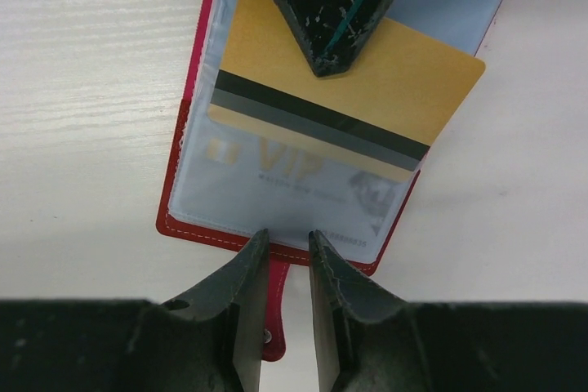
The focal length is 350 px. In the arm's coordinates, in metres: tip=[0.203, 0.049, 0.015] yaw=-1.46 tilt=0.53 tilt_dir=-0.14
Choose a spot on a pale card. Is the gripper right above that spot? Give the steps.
Pale card: pixel (404, 77)
Spot straight below the gripper: (287, 235)
Error right in the picture ≈ 0.039 m
Error up in the picture ≈ 0.064 m
Picture right, in the arm's axes = (cos(yaw), sin(yaw)) = (cos(-1.46), sin(-1.46)) = (0.111, -0.994)
Picture up, in the arm's axes = (-sin(yaw), cos(yaw)) = (0.994, 0.111)
Move = error right × picture right + error up × picture up = 0.039 × (0.111, -0.994) + 0.064 × (0.994, 0.111) = (0.068, -0.032) m
Goal = tip + move = (0.203, 0.049) + (0.068, -0.032) = (0.271, 0.017) m
Distance to move = √(0.068² + (-0.032)²) = 0.075 m
Lined up (within 0.02 m)? 0.075 ≥ 0.02, so no
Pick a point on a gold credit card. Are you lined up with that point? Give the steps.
Gold credit card: pixel (355, 81)
Spot straight below the gripper: (287, 235)
Error right in the picture ≈ 0.022 m
Error up in the picture ≈ 0.063 m
Picture right, in the arm's axes = (cos(yaw), sin(yaw)) = (cos(-1.46), sin(-1.46)) = (0.111, -0.994)
Picture up, in the arm's axes = (-sin(yaw), cos(yaw)) = (0.994, 0.111)
Move = error right × picture right + error up × picture up = 0.022 × (0.111, -0.994) + 0.063 × (0.994, 0.111) = (0.065, -0.015) m
Goal = tip + move = (0.203, 0.049) + (0.065, -0.015) = (0.268, 0.034) m
Distance to move = √(0.065² + (-0.015)²) = 0.067 m
Lined up (within 0.02 m)? 0.067 ≥ 0.02, so no
